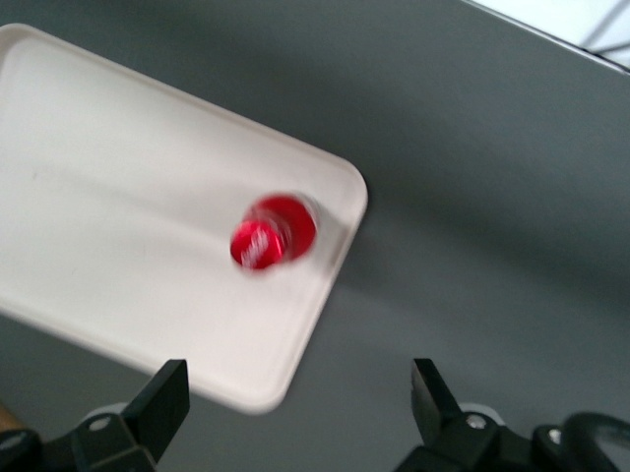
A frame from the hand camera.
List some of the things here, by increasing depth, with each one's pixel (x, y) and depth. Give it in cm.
- red coca-cola bottle: [276, 228], 20.4 cm
- white plastic tray: [123, 192], 36.8 cm

